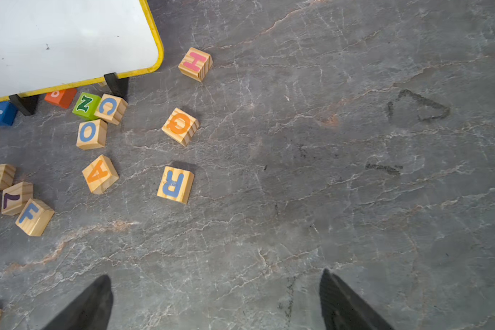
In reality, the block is 3.5cm wide.
